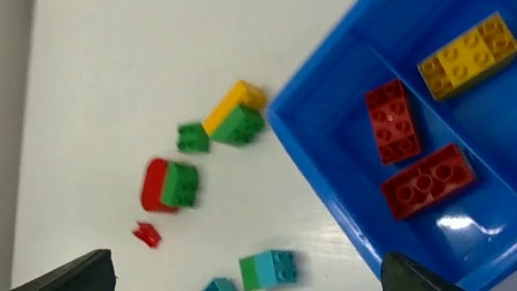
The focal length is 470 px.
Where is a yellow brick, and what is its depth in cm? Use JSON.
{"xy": [469, 52], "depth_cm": 33.3}
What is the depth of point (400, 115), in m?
0.362
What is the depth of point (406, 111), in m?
0.358
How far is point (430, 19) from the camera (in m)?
0.362
